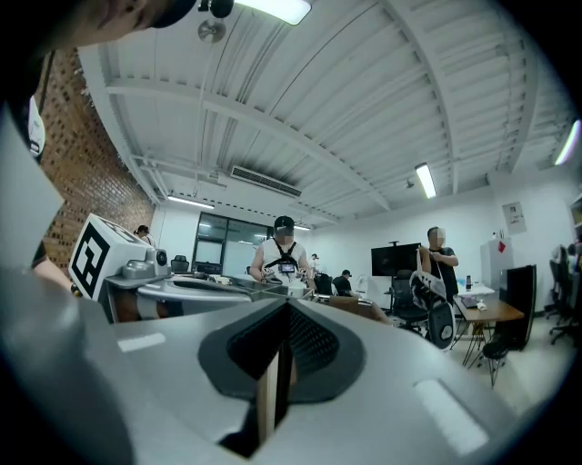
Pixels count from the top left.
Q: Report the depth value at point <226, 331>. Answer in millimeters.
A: 57
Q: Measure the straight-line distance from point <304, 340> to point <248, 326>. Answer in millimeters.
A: 49
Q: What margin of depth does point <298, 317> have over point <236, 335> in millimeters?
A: 37
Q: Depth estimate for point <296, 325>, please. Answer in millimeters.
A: 95
